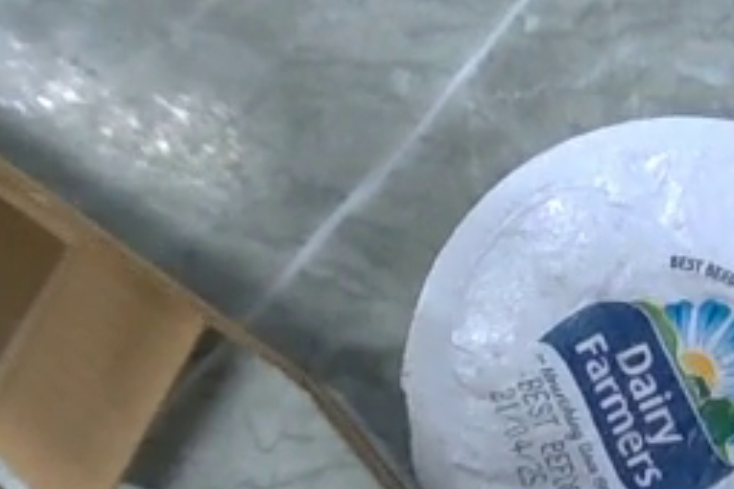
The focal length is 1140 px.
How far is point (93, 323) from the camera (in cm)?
21.7
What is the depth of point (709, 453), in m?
0.16
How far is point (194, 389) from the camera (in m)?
0.22
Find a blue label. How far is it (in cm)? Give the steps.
Pixel: (674, 381)
Edge pixels: (633, 304), (727, 476)
Apparent size = √((727 - 633)² + (476 - 304)²) = 196 px
Real size ≈ 2.7 cm
Distance from the camera = focal length × real size / apparent size = 1140 × 2.7 / 196 = 15.7 cm
